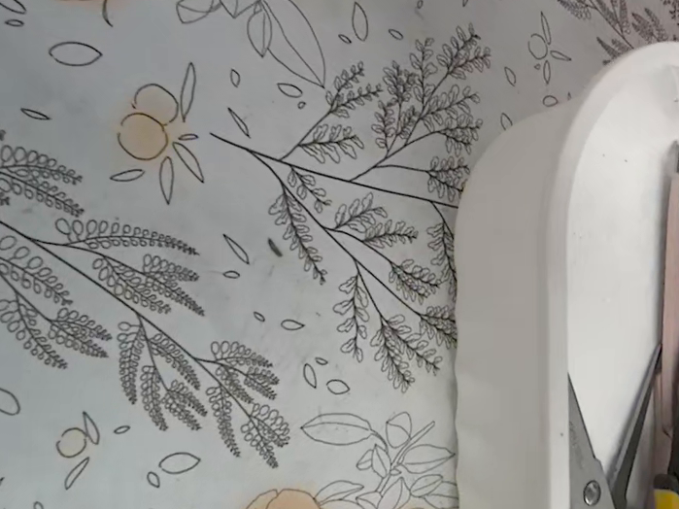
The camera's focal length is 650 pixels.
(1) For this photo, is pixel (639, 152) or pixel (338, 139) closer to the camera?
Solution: pixel (338, 139)
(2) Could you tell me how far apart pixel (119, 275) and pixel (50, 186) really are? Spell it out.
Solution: twenty-three millimetres
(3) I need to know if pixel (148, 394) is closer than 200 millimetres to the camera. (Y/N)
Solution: Y
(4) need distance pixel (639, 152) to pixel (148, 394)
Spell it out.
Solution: one hundred seventy-five millimetres
